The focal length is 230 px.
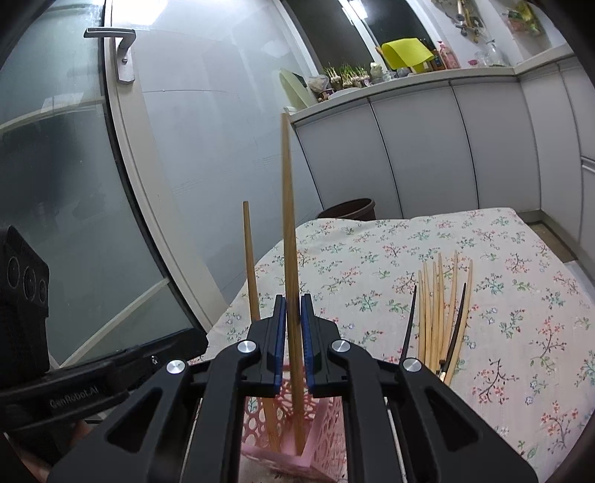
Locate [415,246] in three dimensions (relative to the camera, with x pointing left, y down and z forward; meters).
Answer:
(-0.241, 0.000, 0.406)

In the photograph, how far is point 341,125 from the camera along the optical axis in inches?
36.84

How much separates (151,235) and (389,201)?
38.78 inches

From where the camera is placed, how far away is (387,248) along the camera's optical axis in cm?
44.3

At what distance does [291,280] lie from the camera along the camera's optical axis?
0.121 metres

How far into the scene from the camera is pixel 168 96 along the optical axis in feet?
1.539

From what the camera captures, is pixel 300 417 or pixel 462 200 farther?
pixel 462 200

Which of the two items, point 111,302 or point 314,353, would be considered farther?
point 111,302

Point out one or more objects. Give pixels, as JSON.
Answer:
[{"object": "tablecloth", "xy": [521, 297]}]

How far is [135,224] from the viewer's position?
1.030 ft

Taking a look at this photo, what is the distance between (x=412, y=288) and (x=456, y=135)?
2.795ft

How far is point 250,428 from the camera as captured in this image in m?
0.139

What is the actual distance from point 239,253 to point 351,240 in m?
0.330

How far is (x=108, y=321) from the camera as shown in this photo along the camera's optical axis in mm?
247

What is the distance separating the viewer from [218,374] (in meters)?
0.061

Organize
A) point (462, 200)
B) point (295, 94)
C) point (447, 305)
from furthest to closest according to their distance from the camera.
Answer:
point (295, 94) > point (462, 200) > point (447, 305)

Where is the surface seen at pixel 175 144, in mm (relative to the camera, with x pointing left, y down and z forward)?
(308, -267, 499)

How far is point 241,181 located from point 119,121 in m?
0.462
